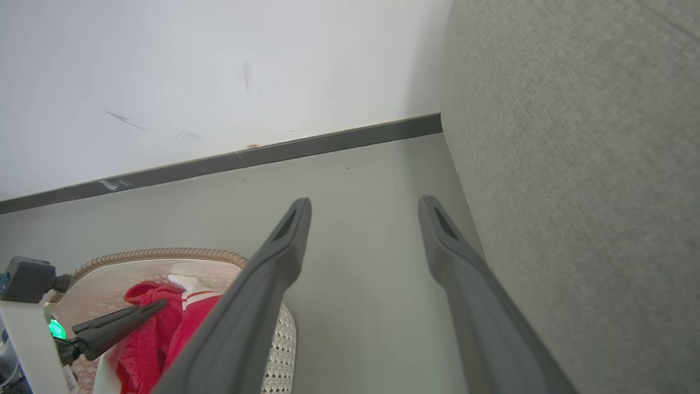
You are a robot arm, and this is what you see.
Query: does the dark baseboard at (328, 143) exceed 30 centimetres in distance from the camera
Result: Yes
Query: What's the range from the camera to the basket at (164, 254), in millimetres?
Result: 299
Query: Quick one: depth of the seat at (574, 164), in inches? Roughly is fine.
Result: 5
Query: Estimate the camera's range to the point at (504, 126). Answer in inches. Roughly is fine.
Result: 7
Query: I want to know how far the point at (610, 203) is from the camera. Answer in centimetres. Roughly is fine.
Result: 10
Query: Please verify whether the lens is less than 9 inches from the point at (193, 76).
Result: No
